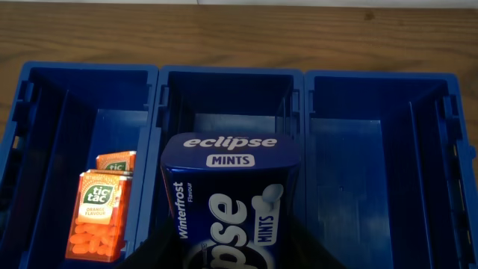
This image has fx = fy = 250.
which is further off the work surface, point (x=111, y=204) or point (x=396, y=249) point (x=111, y=204)
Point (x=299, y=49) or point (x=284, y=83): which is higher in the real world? point (x=284, y=83)
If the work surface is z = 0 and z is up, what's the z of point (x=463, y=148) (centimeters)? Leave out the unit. 8.5
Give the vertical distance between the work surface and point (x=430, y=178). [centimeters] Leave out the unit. 5.9
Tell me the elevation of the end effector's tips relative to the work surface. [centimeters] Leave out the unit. 12.9
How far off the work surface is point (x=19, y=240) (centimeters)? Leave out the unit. 6.3
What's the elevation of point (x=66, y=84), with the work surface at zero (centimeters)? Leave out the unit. 6.2
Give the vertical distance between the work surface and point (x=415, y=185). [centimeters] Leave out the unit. 4.5
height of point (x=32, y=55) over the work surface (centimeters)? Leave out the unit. 0.0
